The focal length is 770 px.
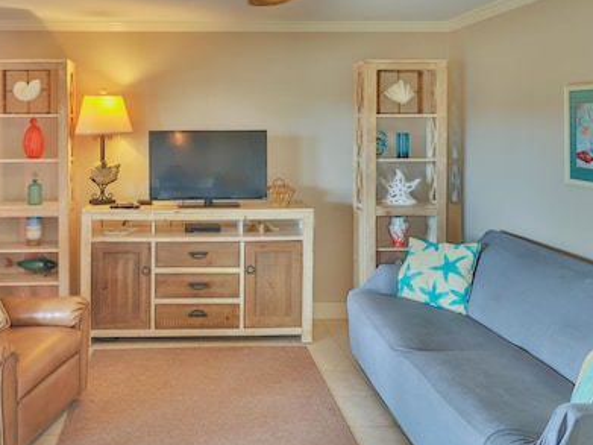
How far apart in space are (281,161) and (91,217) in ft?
5.14

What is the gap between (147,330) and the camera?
5.41 meters

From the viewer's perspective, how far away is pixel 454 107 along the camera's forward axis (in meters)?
6.01

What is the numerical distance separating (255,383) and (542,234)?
6.31ft

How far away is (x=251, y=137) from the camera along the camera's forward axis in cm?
567

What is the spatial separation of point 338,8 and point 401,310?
2189 millimetres

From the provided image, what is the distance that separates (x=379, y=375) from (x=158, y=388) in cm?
132

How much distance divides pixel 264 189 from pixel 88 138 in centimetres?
141

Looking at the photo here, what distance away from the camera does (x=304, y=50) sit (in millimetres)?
6012

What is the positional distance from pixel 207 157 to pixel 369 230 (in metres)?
1.31

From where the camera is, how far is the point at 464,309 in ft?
14.4

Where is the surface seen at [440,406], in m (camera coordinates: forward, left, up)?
(3.01, -0.57, -0.73)

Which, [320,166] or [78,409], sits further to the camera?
[320,166]

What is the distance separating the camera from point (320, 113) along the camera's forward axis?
6068 millimetres

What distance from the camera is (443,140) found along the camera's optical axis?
18.3 feet

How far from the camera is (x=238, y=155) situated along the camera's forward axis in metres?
5.69

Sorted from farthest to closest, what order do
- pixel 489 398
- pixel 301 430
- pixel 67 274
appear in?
pixel 67 274 > pixel 301 430 > pixel 489 398

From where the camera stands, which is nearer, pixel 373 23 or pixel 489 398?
pixel 489 398

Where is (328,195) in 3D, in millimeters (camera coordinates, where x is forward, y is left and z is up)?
(6131, -255, 217)

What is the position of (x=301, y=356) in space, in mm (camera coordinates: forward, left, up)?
(5108, -31, -893)

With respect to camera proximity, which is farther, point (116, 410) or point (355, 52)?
point (355, 52)

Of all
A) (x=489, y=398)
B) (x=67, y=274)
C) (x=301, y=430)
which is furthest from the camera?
(x=67, y=274)

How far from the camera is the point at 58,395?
3.81m
